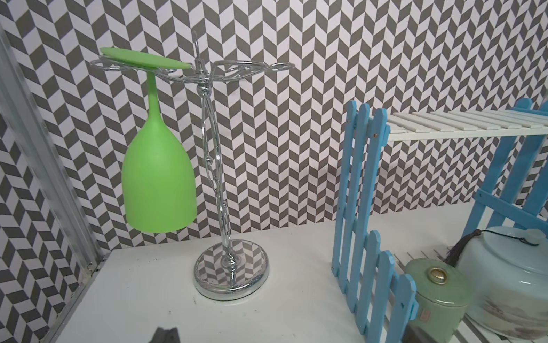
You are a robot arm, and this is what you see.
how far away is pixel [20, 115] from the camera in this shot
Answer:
39.8 cm
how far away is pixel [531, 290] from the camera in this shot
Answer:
27.0 cm
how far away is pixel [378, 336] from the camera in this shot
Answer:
27.8 cm
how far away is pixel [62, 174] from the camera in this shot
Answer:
44.8 cm
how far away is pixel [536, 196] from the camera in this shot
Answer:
35.7 cm
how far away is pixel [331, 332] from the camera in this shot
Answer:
33.0 cm
